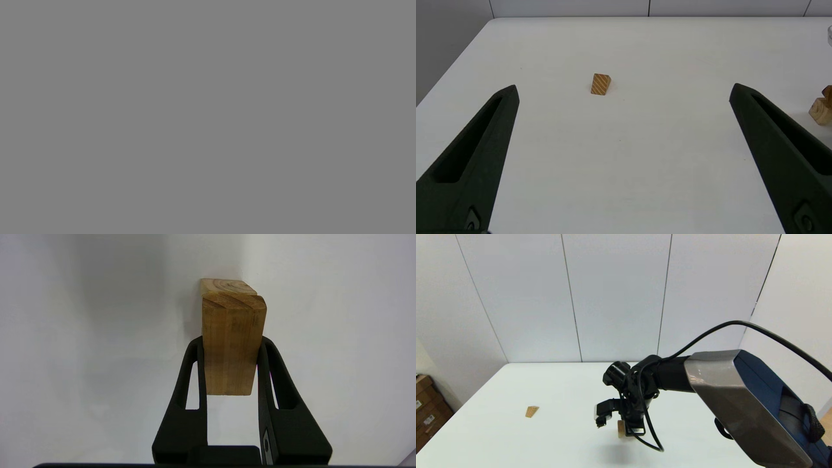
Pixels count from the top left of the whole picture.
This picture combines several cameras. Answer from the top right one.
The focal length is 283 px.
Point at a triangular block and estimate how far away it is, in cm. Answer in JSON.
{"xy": [600, 83], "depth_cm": 46.6}
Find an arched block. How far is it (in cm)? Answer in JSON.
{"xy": [822, 112], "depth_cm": 39.5}
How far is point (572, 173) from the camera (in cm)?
34.4
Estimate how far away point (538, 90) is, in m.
0.47
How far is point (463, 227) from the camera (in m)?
0.07
